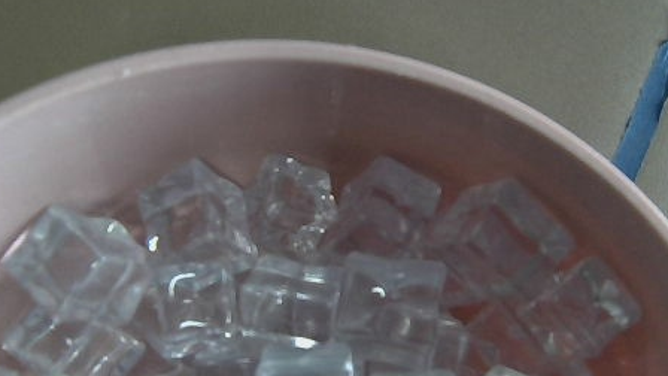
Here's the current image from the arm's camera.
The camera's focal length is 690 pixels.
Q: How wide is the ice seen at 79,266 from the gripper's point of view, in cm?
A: 3.1 cm
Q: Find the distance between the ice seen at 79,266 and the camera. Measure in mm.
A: 163 mm
